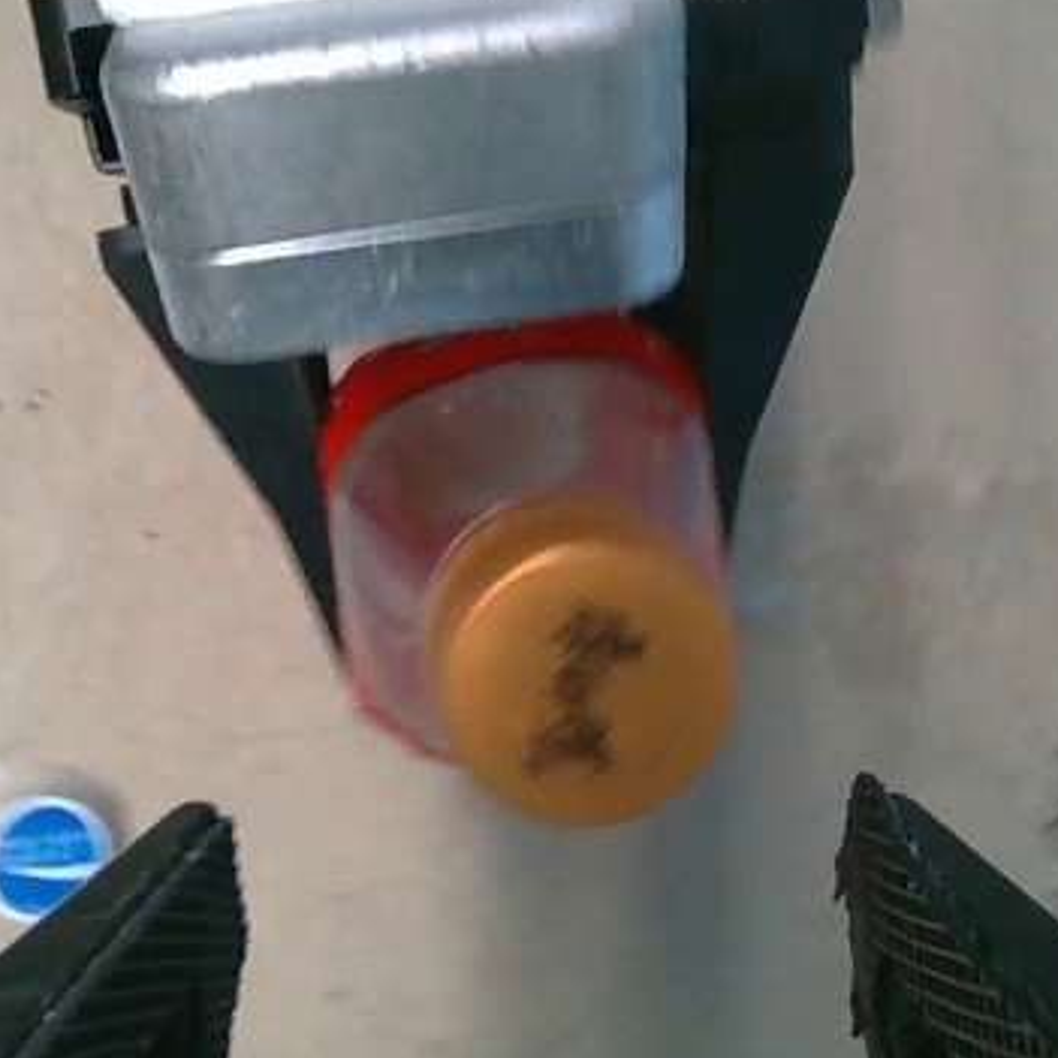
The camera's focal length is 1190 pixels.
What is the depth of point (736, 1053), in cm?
34.7
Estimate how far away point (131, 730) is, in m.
0.299
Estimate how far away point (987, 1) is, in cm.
44.1
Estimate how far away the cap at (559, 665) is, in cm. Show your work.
Physical size ≈ 2.8 cm
Opposite edges: (440, 691), (735, 627)
Size in pixels = √((735 − 440)² + (691 − 627)²) = 302 px
Depth = focal length × physical size / size in pixels = 1190 × 2.8 / 302 = 11.0 cm
